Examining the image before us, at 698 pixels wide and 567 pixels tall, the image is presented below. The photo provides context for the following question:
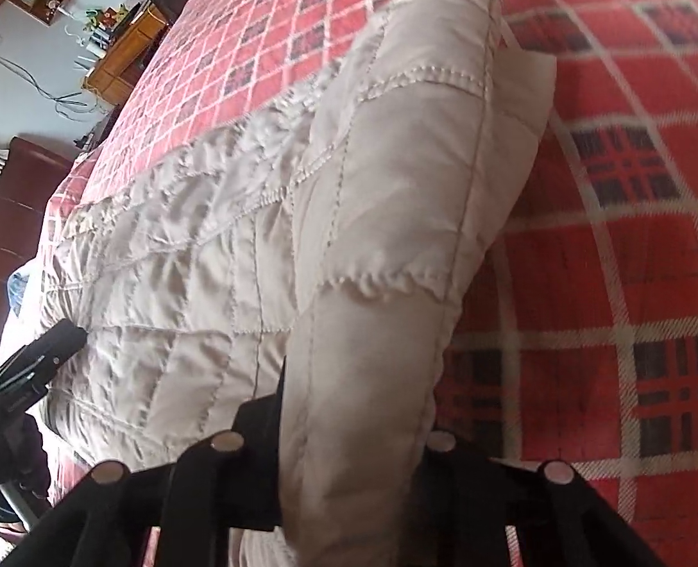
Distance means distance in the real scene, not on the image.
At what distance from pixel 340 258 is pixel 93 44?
3.536 meters

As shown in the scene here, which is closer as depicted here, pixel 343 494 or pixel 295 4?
pixel 343 494

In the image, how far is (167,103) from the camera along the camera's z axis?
48.4 centimetres

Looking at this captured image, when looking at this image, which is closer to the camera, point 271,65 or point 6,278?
point 271,65

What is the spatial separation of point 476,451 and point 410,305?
3.6 cm

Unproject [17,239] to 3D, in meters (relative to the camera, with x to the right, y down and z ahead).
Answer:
(-2.212, -0.277, 1.920)

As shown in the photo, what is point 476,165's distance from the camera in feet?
0.349

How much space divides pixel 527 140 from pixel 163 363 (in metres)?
0.200

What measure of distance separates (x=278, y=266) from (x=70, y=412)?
0.785ft

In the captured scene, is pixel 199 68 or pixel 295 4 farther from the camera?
pixel 199 68

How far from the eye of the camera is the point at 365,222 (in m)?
0.098

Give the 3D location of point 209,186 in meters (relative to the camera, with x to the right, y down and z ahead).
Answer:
(-0.089, -0.062, 0.234)

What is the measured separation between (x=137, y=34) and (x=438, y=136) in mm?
2954

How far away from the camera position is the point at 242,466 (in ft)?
0.251

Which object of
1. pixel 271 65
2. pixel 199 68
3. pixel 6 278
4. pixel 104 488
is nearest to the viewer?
pixel 104 488

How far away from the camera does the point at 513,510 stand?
67mm

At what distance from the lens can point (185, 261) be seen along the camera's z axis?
0.696 feet

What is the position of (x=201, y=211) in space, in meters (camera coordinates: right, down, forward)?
(-0.090, -0.044, 0.225)

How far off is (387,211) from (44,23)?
386.0cm

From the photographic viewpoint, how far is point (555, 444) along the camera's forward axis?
0.408ft

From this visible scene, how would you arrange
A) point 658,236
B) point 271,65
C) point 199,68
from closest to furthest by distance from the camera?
point 658,236
point 271,65
point 199,68

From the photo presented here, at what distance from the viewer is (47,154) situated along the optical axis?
211.8cm

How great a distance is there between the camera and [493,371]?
0.488 ft
